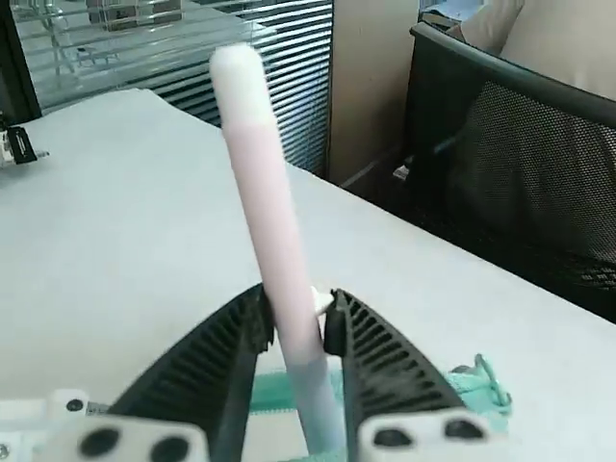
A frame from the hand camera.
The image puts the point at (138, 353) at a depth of 36.7 centimetres.
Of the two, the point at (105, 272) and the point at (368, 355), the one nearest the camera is the point at (368, 355).
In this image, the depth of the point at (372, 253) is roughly 48.8 centimetres.
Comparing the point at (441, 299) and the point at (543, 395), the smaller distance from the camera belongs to the point at (543, 395).
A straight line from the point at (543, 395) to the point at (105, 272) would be 42.2 centimetres long.
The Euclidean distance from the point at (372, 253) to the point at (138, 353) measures 25.7 centimetres.
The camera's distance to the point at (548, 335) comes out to 43.4 centimetres.
